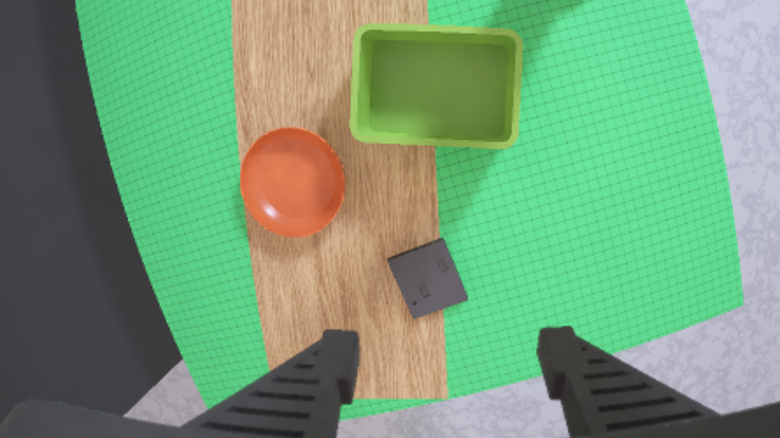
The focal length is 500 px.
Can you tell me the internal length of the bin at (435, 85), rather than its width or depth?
5 in
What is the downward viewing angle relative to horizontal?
75°
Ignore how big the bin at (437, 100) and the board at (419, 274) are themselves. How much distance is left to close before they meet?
4 in
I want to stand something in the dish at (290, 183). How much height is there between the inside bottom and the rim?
1 in
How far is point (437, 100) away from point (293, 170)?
6 in
